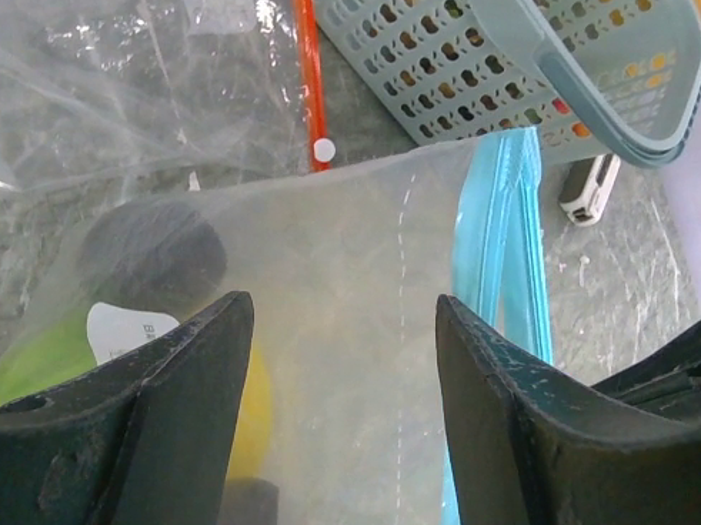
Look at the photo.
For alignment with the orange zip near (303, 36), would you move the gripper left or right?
left
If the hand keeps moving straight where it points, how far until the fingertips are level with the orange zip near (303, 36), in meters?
0.266 meters
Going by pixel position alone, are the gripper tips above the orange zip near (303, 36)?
no
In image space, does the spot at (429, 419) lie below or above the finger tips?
below
